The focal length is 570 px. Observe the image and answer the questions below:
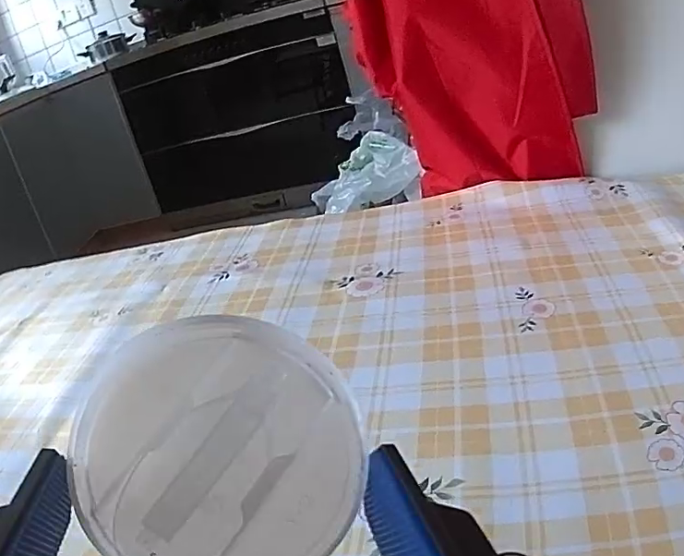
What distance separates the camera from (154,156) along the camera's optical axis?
2237 millimetres

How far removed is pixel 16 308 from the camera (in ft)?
2.410

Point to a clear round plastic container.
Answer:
(216, 458)

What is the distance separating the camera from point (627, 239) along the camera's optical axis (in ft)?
1.796

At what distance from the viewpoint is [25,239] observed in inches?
73.95

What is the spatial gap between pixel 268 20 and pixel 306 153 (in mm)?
539

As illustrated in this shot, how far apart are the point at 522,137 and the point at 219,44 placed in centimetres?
163.9

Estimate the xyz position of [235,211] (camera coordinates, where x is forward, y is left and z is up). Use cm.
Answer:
(230.0, 43.0, 27.7)

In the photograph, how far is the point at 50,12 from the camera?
2444 mm

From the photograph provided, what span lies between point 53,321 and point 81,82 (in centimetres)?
178.0

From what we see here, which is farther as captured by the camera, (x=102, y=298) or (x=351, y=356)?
(x=102, y=298)

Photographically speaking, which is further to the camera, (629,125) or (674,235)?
(629,125)

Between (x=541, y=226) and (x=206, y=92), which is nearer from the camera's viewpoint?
(x=541, y=226)

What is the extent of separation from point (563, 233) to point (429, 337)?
8.95 inches

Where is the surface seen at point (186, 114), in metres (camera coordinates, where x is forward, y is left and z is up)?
(2.146, 0.595, 0.661)

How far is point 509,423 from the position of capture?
36.7cm

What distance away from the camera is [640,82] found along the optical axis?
0.630 metres

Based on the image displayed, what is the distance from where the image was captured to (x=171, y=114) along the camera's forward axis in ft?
7.043
